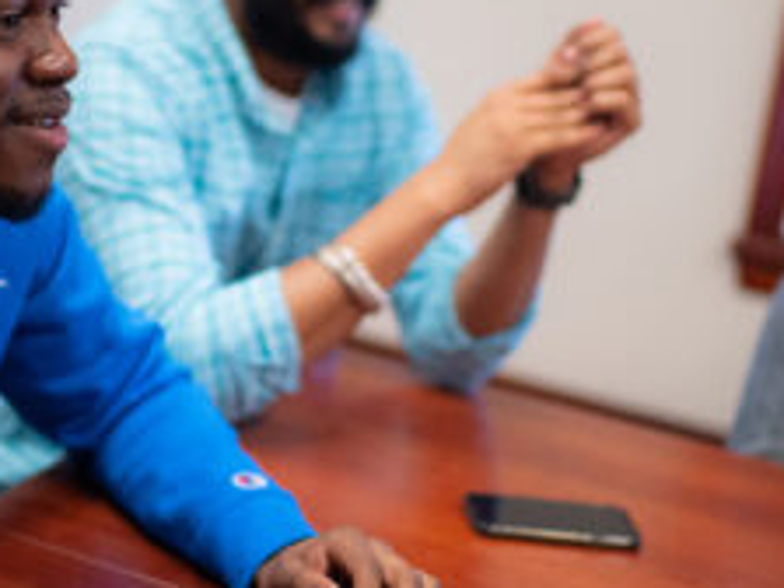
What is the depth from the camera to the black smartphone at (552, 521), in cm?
135.7
